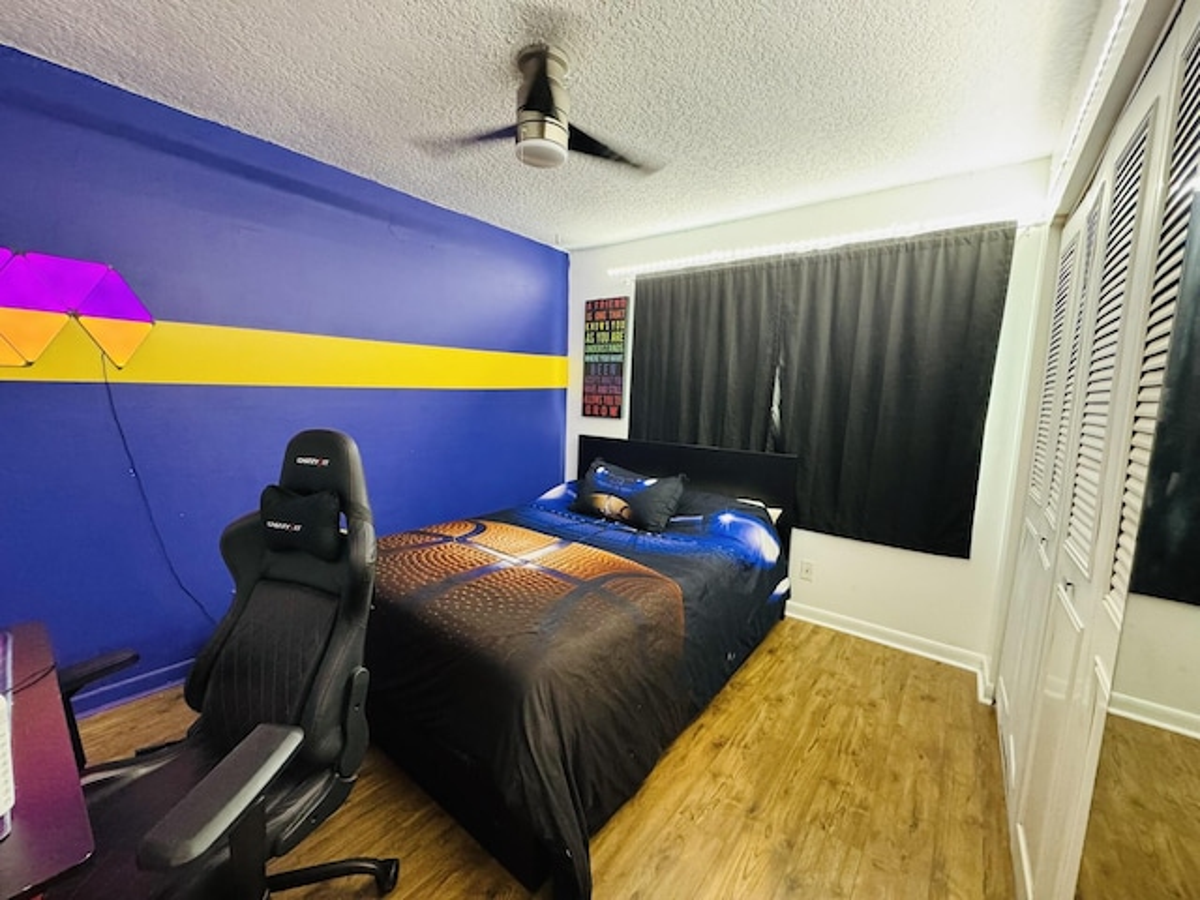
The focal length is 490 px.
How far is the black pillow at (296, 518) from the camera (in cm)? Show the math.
Edges: (259, 517), (340, 517)
Actual span ≈ 21.9 cm
Span in pixels = 340 − 259 = 81 px
Depth = focal length × actual span / span in pixels = 490 × 21.9 / 81 = 132.5 cm
